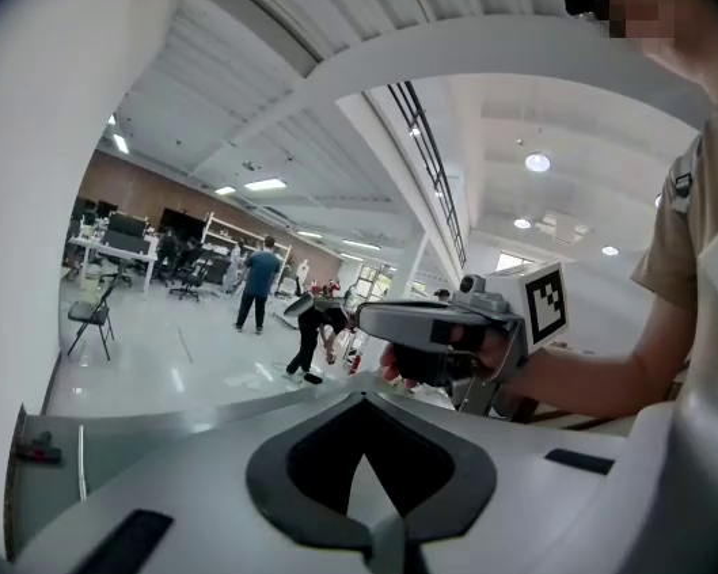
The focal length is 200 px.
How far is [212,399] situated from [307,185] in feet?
11.608

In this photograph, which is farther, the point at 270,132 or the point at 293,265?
the point at 293,265

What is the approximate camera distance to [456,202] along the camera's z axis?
5048 mm

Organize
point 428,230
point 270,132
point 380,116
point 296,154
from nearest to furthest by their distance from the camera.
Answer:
point 380,116, point 270,132, point 296,154, point 428,230

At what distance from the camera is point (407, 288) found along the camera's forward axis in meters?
3.184

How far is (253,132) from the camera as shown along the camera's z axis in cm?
189.6

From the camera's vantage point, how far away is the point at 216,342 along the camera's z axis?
263.8 centimetres

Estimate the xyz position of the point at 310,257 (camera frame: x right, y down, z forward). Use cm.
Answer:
(-156.4, -96.1, 644.6)

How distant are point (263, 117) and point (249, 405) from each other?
2.724 meters

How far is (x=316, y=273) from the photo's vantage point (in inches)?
258.96

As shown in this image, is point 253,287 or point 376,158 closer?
point 376,158

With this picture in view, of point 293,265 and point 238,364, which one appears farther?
point 293,265

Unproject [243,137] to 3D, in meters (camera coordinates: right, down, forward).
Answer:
(-1.436, -1.872, 2.046)

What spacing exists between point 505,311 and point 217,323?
13.615ft

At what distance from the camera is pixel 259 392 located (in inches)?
79.13

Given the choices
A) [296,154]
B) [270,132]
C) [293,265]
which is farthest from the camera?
[293,265]

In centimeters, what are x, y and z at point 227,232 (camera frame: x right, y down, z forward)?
(-369.4, -154.1, 512.3)

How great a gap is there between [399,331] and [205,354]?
9.878ft

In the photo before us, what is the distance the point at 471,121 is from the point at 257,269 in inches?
212.94

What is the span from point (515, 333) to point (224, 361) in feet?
9.813

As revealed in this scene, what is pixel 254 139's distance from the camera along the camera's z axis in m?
2.300

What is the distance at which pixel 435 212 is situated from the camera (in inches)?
116.35

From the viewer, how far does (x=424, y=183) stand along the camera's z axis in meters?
2.374
